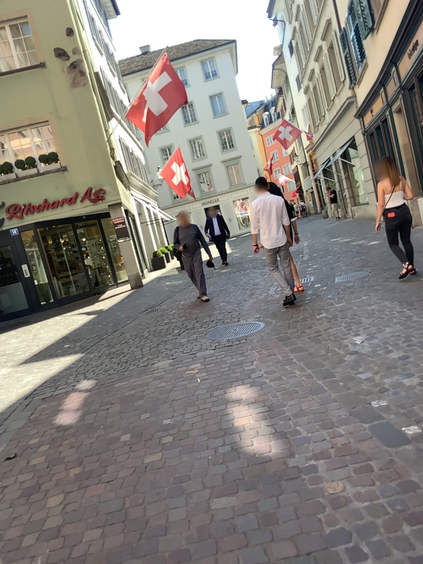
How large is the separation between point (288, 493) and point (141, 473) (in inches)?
36.4

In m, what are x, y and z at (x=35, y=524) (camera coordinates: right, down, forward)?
(-0.93, 1.28, 2.45)

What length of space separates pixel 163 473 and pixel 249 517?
2.32 ft

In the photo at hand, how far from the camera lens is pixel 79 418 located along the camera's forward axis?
3.88 meters

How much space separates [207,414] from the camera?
3340mm

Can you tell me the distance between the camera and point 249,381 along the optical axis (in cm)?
382

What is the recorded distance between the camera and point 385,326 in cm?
440

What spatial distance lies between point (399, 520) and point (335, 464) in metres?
0.49

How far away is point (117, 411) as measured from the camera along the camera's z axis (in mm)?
3812

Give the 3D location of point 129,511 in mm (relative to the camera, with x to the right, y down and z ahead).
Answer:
(-413, 1157, 2348)

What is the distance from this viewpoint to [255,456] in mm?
2611

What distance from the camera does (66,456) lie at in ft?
10.5

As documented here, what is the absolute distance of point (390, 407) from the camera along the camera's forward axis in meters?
2.83

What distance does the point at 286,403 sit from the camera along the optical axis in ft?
10.6

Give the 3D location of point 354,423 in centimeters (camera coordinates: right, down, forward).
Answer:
(83, 84, 274)
